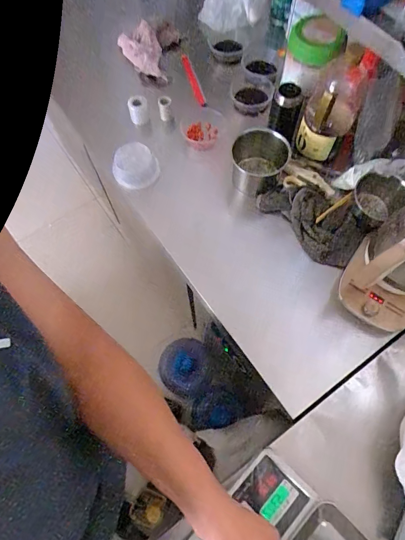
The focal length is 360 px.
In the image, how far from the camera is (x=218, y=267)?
1.068m

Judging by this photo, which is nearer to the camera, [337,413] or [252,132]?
[337,413]

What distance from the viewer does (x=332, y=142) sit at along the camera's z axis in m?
0.824

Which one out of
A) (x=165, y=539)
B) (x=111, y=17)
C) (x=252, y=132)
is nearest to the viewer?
(x=165, y=539)

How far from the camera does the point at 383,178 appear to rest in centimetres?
81.2

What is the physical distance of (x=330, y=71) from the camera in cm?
80.0

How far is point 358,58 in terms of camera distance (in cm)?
72.3

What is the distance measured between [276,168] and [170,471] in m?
0.712

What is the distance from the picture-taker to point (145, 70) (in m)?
1.091

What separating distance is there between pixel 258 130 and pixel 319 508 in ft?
2.557

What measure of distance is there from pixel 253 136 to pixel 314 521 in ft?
2.609

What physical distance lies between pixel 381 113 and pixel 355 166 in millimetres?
168

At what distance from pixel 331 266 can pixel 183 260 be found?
463mm

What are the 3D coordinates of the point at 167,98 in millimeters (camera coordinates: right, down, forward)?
(-99, -479, 1003)

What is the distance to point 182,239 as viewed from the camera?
3.635 ft

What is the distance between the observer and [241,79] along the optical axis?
1.030m

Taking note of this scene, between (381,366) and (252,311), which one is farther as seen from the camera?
(252,311)

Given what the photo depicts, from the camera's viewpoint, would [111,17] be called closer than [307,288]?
No

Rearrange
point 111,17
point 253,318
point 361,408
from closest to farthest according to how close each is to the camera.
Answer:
1. point 361,408
2. point 253,318
3. point 111,17

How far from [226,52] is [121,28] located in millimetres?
354

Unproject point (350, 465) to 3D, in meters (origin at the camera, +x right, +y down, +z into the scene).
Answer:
(0.277, 0.365, 0.670)

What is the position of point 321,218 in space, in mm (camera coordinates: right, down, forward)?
(272, -117, 819)

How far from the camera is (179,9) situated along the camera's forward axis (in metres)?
1.569
